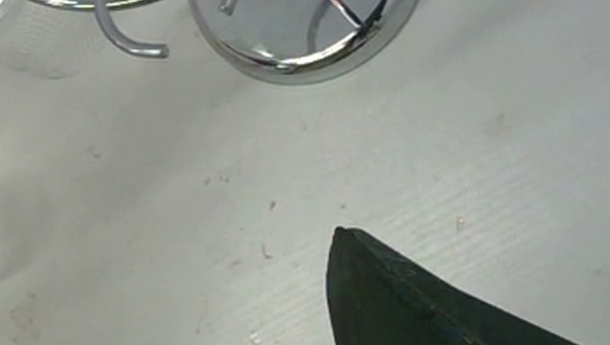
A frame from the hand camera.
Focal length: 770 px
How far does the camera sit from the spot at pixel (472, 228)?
The camera is 16.8 inches from the spot at pixel (472, 228).
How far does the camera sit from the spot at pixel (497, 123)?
The camera is 16.8 inches from the spot at pixel (497, 123).
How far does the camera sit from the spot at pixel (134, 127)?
The camera is 19.8 inches from the spot at pixel (134, 127).
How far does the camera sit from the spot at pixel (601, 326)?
The camera is 15.9 inches from the spot at pixel (601, 326).
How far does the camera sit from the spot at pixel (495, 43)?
The camera is 17.0 inches from the spot at pixel (495, 43).
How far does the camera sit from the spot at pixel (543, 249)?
The camera is 16.4 inches from the spot at pixel (543, 249).
